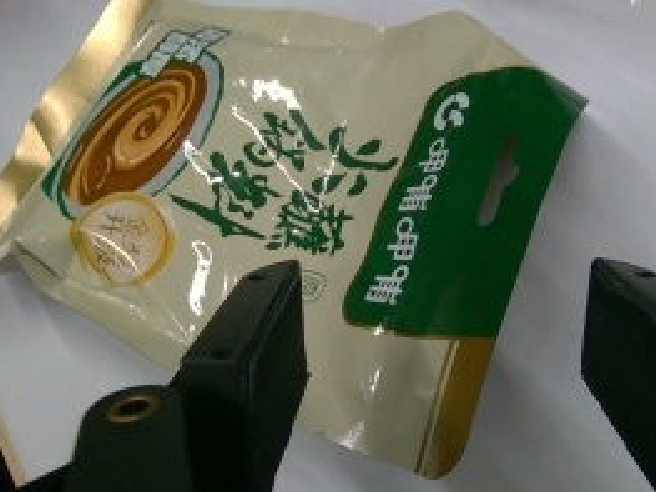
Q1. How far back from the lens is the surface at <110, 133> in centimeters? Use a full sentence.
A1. Measured from the camera, the surface at <110, 133> is 17.7 centimetres away.

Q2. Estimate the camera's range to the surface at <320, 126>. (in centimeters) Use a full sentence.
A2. The surface at <320, 126> sits 16.9 centimetres from the camera.

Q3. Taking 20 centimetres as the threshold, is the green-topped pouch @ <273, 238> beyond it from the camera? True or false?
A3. false

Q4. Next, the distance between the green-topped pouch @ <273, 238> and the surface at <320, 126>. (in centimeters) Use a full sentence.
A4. The 3D distance between the green-topped pouch @ <273, 238> and the surface at <320, 126> comes to 3.9 centimetres.

